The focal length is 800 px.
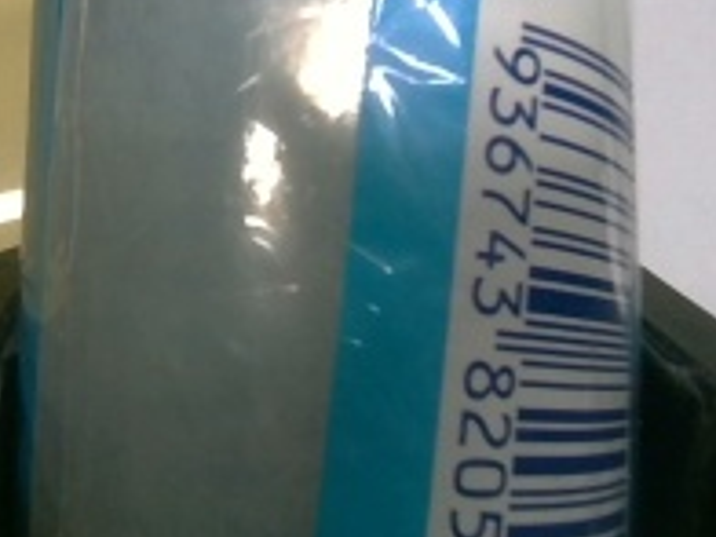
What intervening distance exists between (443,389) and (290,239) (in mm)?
17

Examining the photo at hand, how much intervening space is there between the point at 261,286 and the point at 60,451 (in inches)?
0.93

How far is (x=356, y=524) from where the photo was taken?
0.06 metres

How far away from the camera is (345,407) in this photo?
62 mm

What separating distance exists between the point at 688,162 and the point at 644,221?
31mm

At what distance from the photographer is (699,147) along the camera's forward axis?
342 mm

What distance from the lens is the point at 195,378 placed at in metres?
0.06

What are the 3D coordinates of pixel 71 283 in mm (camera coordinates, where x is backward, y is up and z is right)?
(-65, -1, -24)

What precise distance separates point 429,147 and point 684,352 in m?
0.04

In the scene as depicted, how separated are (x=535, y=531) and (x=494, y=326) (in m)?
0.02

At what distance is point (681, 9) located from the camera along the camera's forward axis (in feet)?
1.12

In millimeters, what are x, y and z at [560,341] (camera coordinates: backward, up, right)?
(-69, -6, 16)

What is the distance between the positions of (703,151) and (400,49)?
311 mm

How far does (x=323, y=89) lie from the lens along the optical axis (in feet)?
0.20

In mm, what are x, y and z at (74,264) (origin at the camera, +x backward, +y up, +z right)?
(-64, 0, -24)

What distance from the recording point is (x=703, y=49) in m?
0.34

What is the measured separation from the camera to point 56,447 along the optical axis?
0.07 metres

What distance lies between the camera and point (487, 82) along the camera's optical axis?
0.06 meters
